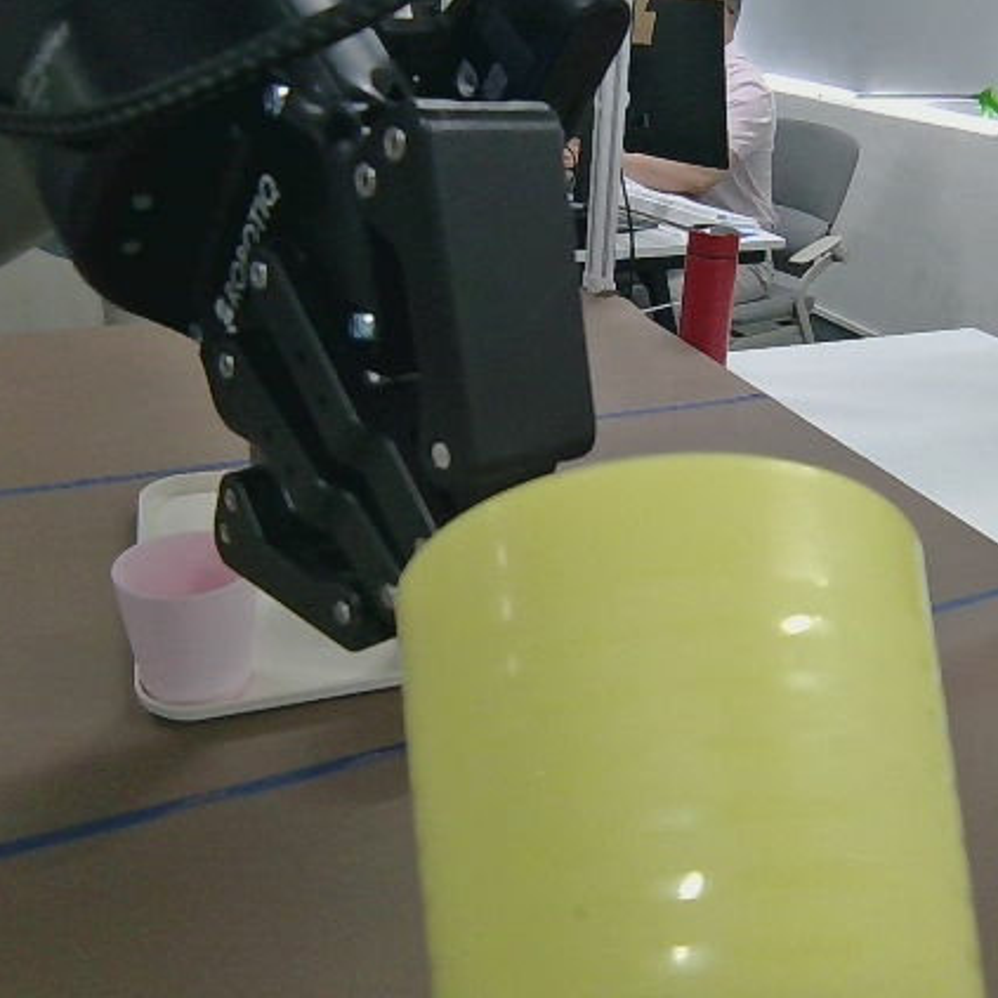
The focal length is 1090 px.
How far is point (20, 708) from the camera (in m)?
0.613
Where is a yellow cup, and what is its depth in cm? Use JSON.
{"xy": [683, 756], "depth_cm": 12.3}
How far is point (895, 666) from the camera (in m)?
0.139
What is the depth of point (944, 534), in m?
0.897
